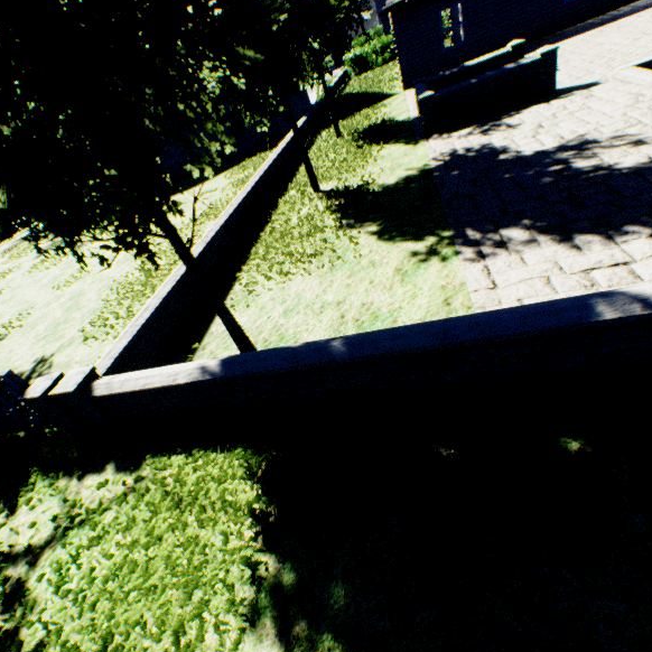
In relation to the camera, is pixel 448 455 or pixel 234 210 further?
pixel 234 210

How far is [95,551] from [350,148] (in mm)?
13462

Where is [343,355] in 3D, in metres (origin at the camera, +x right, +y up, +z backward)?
(0.17, -0.30, -3.61)

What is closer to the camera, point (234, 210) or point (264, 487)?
point (264, 487)

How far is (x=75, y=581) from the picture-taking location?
350cm

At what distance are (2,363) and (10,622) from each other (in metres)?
7.63

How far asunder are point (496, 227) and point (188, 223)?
10704 millimetres

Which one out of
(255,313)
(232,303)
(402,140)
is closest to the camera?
(255,313)

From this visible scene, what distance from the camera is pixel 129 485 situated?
4263mm

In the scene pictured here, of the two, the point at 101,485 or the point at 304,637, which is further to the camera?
the point at 101,485

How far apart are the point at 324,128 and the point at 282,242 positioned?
513 inches

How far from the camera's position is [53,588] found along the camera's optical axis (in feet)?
11.3

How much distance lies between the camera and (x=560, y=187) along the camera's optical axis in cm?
629

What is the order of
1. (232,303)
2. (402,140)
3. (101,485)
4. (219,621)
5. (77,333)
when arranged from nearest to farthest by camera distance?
(219,621) < (101,485) < (232,303) < (77,333) < (402,140)

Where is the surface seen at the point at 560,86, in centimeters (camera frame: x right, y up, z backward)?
(668, 682, -1061)

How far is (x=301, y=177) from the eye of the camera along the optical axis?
12559 millimetres

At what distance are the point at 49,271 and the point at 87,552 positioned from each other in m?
15.5

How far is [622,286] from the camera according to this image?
13.7ft

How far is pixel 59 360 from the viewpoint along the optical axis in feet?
25.5

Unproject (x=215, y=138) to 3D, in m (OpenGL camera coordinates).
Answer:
(-6.61, 11.19, -21.48)

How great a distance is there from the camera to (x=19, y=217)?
3407 mm

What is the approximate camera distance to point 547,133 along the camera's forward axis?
829 cm

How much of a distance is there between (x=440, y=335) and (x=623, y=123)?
7499 mm
